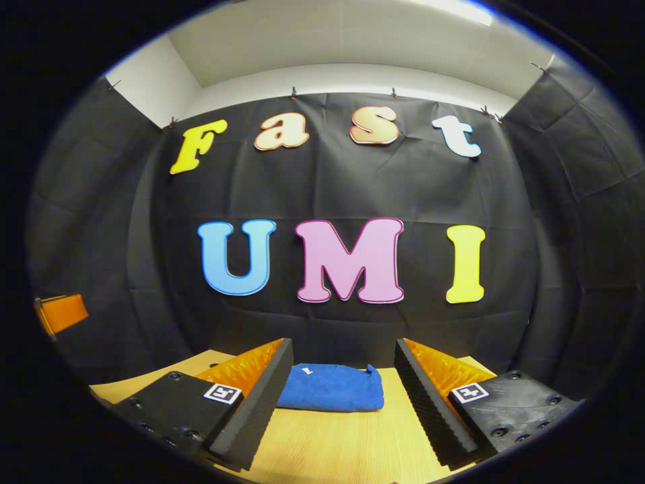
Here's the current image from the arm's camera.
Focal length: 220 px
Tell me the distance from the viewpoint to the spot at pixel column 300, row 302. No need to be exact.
0.71 m.
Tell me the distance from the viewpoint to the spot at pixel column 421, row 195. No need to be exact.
0.71 m.
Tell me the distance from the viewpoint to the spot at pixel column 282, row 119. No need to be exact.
0.85 m.
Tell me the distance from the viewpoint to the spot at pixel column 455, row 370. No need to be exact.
0.08 m.
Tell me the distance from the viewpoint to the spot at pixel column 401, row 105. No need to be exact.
0.87 m.
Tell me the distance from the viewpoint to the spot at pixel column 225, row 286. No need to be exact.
0.73 m.
